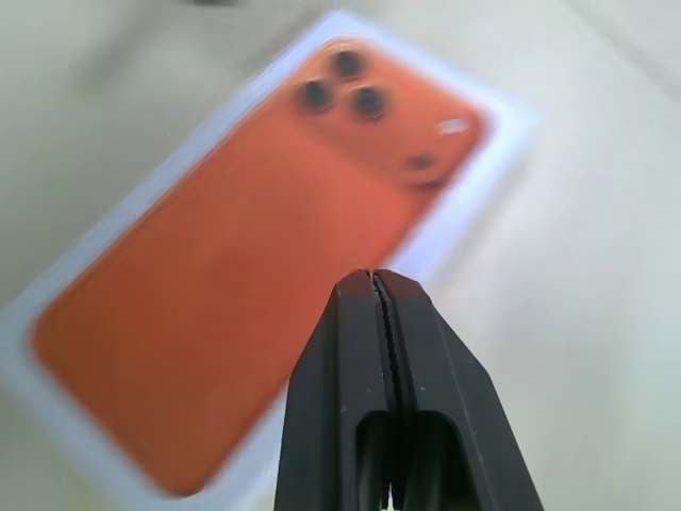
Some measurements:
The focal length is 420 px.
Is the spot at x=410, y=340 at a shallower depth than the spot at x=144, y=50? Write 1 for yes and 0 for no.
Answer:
1
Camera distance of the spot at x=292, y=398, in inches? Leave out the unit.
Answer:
2.5
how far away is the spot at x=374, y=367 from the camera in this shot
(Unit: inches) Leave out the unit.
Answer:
2.5
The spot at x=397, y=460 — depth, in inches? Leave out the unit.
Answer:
2.5
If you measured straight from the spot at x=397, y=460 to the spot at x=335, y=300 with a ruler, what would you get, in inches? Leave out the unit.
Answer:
1.1
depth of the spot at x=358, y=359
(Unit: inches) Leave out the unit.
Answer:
2.5
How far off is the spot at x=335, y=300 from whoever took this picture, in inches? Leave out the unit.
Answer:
3.0
